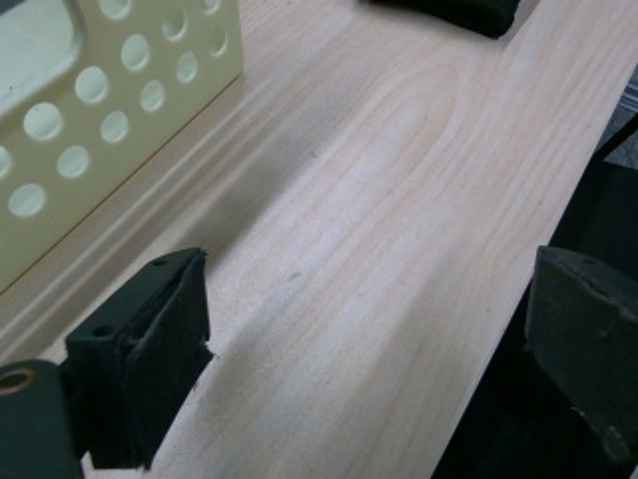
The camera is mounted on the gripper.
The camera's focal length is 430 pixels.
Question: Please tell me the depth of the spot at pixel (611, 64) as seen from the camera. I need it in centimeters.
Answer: 17.3 cm

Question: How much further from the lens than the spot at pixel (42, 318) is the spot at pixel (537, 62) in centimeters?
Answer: 5.5 cm

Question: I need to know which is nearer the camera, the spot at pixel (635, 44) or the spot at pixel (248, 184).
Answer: the spot at pixel (248, 184)

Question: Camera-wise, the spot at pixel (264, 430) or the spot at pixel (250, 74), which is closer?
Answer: the spot at pixel (264, 430)

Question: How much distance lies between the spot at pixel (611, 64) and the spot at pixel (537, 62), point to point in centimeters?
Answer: 3.1 cm

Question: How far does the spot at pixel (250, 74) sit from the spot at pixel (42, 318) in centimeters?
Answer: 10.8 cm

